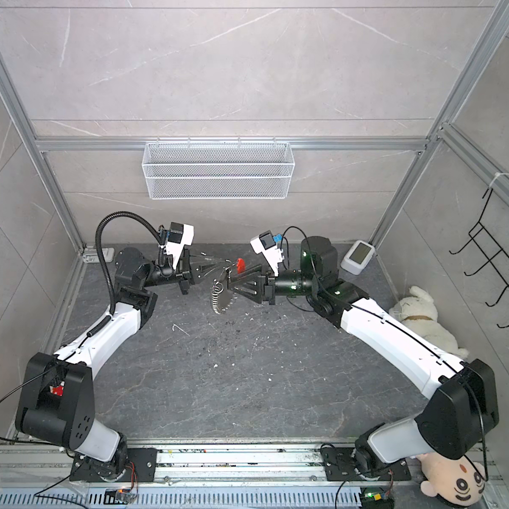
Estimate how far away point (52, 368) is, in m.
0.475
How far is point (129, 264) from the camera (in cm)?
59.1
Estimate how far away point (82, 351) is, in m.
0.484
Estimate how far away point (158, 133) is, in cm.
92.6
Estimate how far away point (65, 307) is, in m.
1.085
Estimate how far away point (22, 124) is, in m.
0.875
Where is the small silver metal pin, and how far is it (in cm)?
(174, 325), 100.2 cm
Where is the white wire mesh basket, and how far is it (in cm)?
(169, 174), 96.3 cm
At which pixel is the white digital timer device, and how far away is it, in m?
(355, 261), 1.127 m
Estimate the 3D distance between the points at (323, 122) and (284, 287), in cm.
56.0
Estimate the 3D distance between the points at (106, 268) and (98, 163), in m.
0.559
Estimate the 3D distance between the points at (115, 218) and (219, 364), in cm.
56.0
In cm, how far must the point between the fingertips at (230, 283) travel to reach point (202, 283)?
6.6
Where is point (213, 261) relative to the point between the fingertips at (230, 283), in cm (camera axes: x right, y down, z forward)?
-3.7, -4.7, -4.7
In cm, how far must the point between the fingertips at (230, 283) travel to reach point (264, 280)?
9.2
